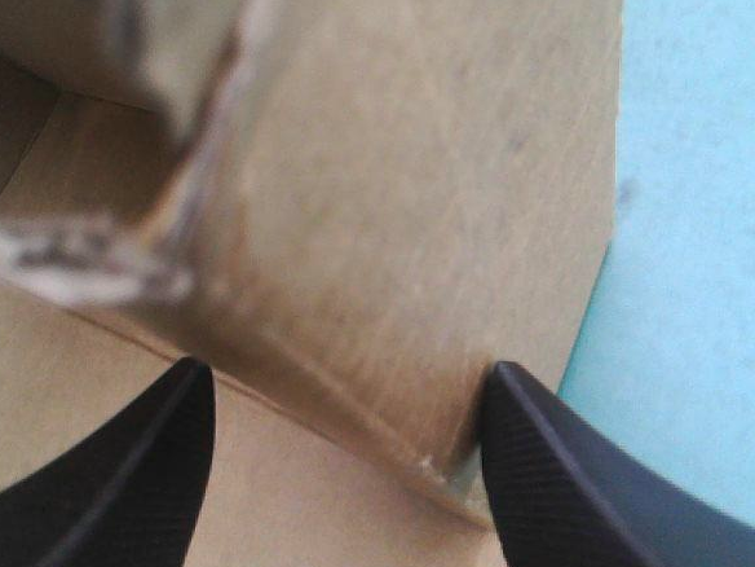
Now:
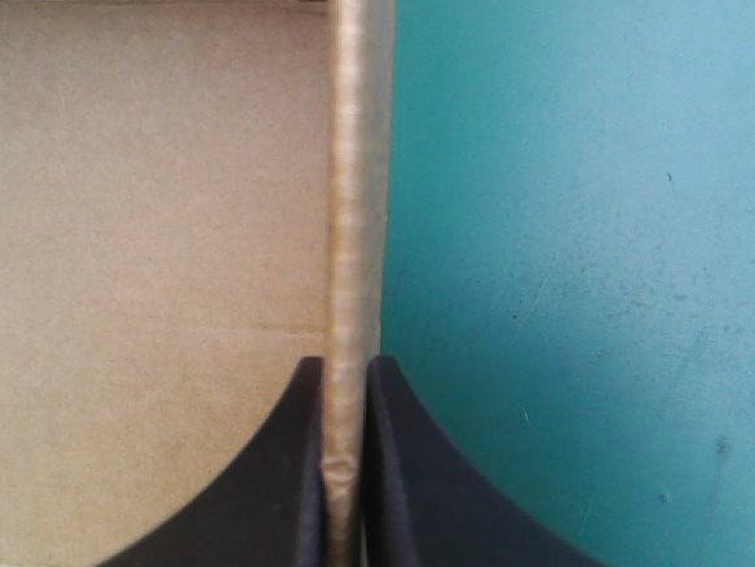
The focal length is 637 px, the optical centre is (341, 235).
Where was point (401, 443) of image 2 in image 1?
on the gripper
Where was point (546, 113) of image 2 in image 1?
out of view
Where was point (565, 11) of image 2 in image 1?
out of view
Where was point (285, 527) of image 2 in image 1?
on the gripper
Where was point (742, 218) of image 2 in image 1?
out of view
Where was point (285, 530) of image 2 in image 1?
on the gripper
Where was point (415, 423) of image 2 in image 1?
on the gripper
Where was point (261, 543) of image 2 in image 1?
on the gripper
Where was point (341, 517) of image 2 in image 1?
moved
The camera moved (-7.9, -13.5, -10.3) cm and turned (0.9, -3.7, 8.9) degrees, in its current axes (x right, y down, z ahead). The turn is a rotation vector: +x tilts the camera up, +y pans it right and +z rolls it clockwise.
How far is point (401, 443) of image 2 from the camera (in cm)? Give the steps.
Same point in image 1: it moves with the camera, so can't triangulate
Estimated depth: about 8.8 cm
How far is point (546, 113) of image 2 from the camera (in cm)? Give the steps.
Same point in image 1: out of view, so can't triangulate
Estimated depth: about 40.9 cm
